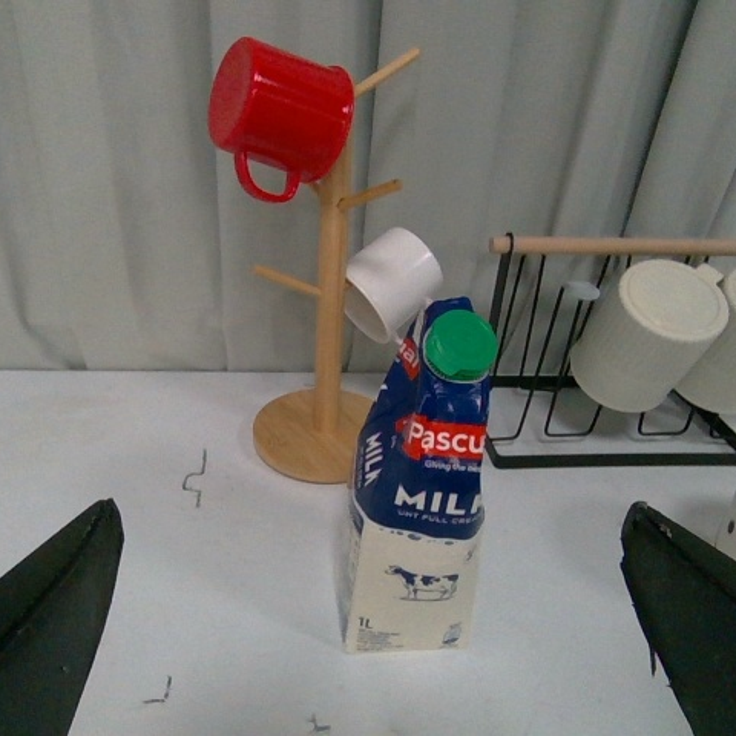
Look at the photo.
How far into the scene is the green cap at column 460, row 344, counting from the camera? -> 0.265 meters
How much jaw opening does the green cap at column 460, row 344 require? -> 0.030 meters
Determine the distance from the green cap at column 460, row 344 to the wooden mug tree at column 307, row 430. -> 0.276 meters
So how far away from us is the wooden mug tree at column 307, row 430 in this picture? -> 0.527 meters
